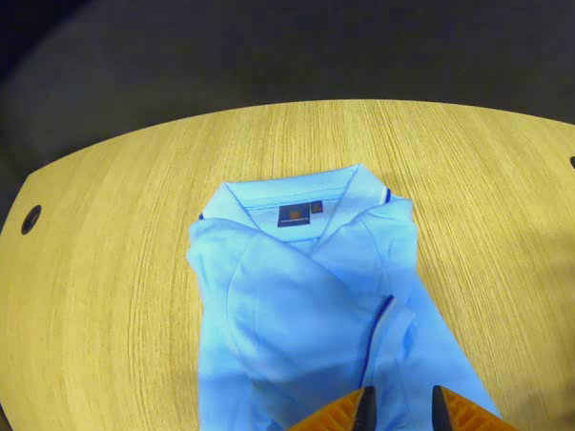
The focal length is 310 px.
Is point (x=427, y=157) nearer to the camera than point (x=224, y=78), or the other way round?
Closer: point (x=427, y=157)
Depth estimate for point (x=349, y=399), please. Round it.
Looks like 12cm.
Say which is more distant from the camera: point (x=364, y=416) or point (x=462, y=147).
That would be point (x=462, y=147).
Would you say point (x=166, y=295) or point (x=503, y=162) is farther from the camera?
Point (x=503, y=162), it's more distant.
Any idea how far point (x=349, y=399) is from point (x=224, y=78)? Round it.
Looks like 43cm.
